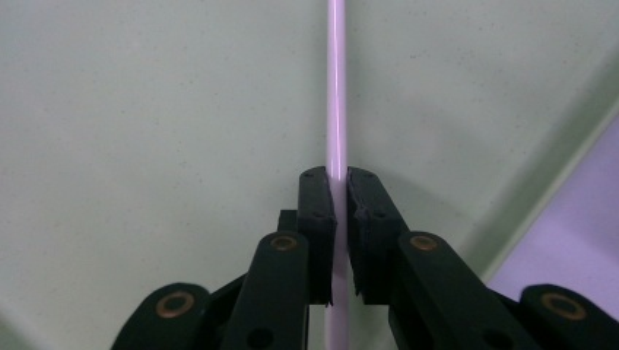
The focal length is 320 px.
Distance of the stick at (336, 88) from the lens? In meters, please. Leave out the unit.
0.112
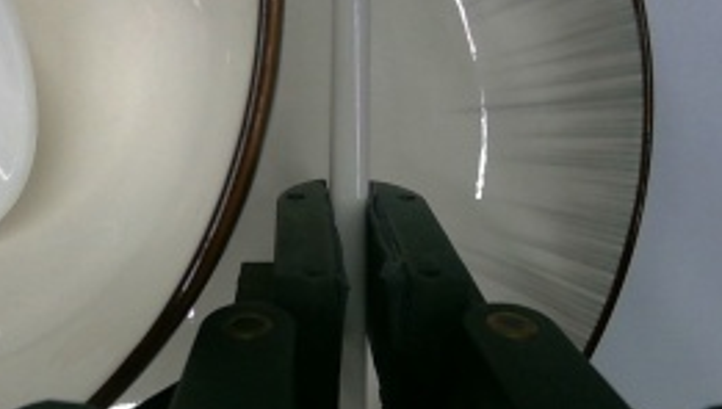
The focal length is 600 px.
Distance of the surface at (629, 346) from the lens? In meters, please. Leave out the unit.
0.145
